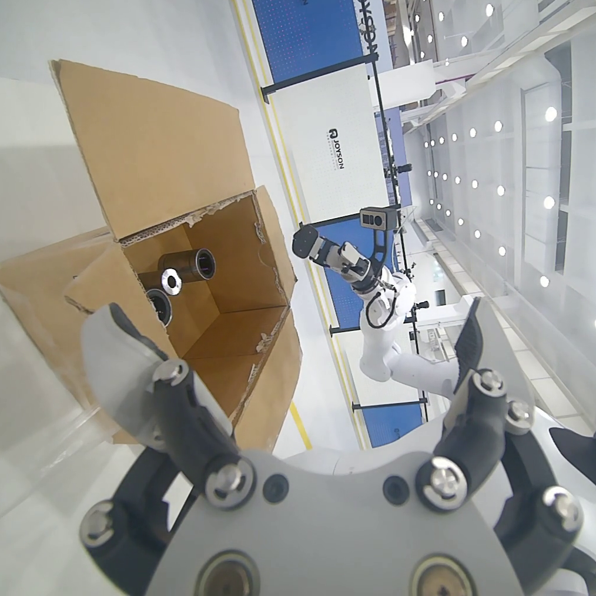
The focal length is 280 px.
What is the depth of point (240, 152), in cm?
39.5
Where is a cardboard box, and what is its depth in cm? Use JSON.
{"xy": [164, 155], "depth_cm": 24.4}
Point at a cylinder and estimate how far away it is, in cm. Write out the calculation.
Pixel: (196, 265)
Edges: (185, 251), (189, 282)
Apparent span = √((189 − 185)² + (282 − 251)²) = 31 px
True span ≈ 4.9 cm
Distance from the camera = focal length × true span / apparent span = 280 × 4.9 / 31 = 44.3 cm
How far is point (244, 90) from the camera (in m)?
2.350
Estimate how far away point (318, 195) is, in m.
3.108
